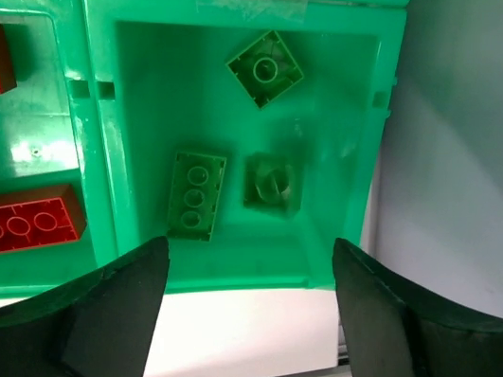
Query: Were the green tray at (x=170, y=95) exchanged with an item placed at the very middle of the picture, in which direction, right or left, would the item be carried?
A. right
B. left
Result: B
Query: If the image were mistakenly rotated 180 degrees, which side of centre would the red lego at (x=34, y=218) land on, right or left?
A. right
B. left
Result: A
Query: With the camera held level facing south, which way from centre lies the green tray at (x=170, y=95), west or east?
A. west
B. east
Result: B
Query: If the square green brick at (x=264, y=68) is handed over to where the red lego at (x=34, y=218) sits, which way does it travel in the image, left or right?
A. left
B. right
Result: A
